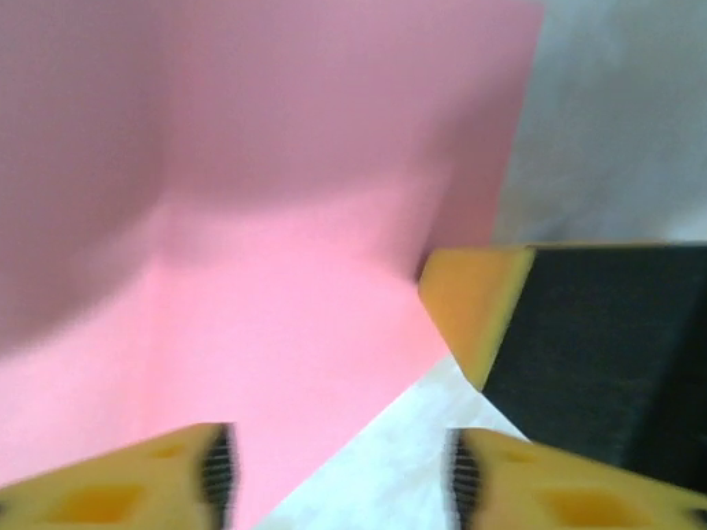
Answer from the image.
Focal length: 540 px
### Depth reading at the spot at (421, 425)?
17.8 cm

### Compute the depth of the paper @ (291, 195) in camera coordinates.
13.6 cm

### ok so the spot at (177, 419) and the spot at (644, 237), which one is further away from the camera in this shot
the spot at (644, 237)

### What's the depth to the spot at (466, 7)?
14.3 cm

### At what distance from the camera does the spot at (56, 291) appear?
11.9 cm

